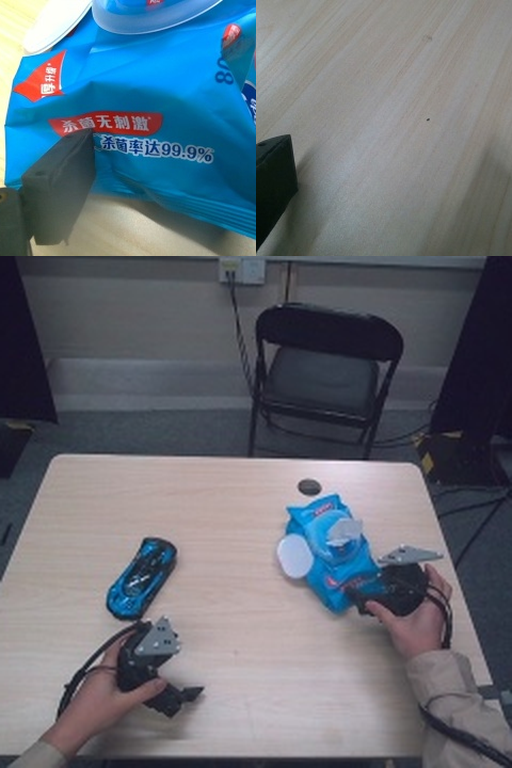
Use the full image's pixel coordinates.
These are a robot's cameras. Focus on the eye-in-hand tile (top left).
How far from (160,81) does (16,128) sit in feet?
0.197

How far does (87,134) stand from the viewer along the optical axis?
0.082 m

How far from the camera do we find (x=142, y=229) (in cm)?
11.4

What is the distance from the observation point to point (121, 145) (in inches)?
3.15

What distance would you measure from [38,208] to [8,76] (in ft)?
0.446

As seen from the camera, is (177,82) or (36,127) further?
(36,127)

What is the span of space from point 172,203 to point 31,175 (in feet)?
0.147

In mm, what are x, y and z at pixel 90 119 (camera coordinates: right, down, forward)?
(-13, -3, 81)

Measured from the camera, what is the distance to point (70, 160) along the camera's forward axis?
0.073 metres

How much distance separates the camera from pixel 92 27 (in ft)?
0.431

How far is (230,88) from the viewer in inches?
2.31

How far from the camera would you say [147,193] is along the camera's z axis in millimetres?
84

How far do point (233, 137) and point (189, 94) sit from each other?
0.017 m

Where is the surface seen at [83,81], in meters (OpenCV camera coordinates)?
(-0.014, -0.015, 0.077)

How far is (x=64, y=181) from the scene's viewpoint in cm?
7.1

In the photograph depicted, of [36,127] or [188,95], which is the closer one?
[188,95]

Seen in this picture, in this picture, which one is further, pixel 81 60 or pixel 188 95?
pixel 81 60
